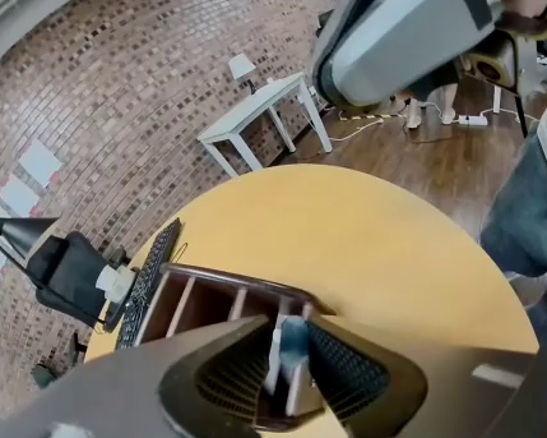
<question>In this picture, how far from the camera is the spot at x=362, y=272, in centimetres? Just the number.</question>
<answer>19.8</answer>
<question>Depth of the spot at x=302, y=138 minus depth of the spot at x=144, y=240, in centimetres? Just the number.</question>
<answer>70.4</answer>
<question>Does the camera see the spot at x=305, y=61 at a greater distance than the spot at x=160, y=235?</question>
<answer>yes</answer>
